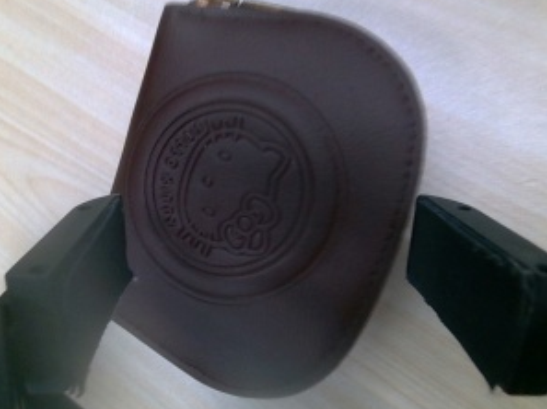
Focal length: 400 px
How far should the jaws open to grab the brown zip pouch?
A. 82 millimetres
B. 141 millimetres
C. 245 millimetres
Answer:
A. 82 millimetres
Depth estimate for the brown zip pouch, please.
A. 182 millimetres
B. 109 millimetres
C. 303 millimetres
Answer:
B. 109 millimetres
